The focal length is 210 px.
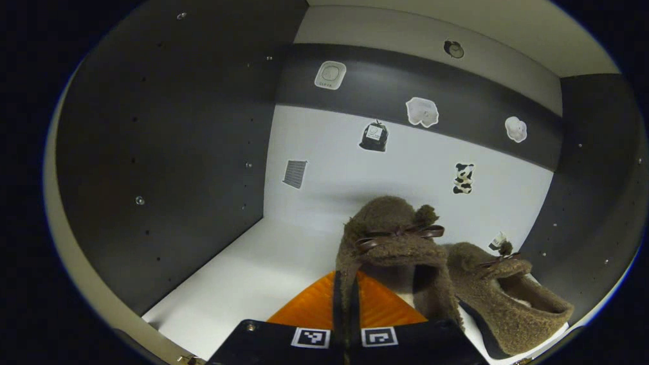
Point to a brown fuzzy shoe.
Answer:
(392,238)

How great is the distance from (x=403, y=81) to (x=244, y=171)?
240mm

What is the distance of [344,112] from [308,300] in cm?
23.6

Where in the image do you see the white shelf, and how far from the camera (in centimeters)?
[237,276], 19.0 centimeters

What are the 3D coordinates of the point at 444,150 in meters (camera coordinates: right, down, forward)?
(0.155, -0.049, 0.232)

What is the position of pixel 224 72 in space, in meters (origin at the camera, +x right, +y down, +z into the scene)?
(-0.097, -0.116, 0.150)

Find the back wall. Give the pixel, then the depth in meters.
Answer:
(384, 160), 0.256 meters

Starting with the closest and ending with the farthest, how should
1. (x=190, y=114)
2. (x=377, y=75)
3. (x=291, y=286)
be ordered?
(x=190, y=114)
(x=291, y=286)
(x=377, y=75)

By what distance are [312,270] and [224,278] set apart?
4.15 inches

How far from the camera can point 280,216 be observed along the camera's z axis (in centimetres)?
32.1

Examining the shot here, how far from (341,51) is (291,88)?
3.52 inches

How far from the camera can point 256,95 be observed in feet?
0.716

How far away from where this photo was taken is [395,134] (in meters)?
0.243

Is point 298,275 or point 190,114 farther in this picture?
point 298,275

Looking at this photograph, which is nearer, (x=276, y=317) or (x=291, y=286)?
(x=276, y=317)

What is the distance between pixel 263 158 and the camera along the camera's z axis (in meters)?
0.286

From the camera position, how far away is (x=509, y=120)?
190 millimetres

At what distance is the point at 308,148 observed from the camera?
275 mm

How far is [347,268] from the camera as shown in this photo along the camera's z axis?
0.421ft

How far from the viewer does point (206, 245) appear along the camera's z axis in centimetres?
19.5
